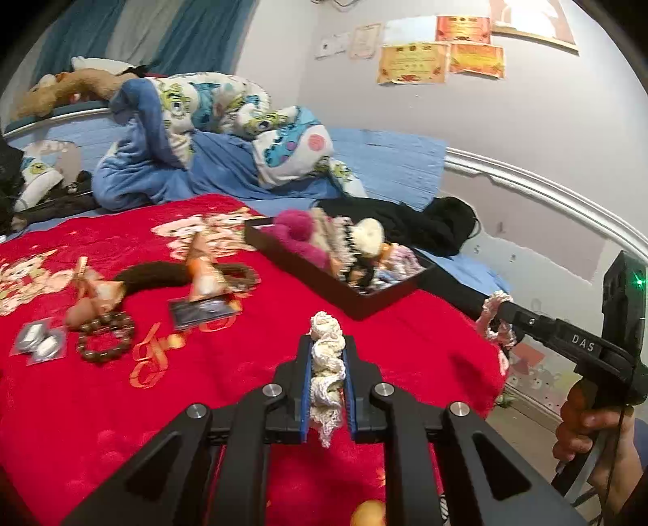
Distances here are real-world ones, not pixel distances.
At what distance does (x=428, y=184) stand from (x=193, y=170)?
935 millimetres

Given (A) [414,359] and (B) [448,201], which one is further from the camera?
(B) [448,201]

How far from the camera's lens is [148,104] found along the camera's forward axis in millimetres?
536

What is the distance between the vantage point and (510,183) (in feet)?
2.13

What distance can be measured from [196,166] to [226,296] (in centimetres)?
79.8

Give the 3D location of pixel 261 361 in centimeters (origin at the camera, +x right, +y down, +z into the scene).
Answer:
(-5.8, 7.8, 21.0)

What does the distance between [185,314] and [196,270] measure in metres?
0.06

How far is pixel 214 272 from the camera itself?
28.0 cm

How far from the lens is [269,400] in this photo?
0.239 feet

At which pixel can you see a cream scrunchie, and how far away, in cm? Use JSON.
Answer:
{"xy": [326, 352], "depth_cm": 10.1}

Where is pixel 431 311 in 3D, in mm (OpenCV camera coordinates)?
(160, 53, 346)

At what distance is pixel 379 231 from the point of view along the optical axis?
17.74 inches

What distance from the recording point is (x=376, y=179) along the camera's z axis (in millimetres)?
1065

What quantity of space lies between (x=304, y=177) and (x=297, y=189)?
66 mm

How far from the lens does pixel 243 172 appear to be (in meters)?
0.93

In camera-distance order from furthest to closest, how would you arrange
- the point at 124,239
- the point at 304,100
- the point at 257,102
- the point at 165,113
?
the point at 304,100
the point at 257,102
the point at 165,113
the point at 124,239

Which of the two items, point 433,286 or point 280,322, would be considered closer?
point 280,322

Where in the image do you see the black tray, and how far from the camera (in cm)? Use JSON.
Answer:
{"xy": [344, 293], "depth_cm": 30.1}

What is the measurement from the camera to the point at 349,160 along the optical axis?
3.780ft
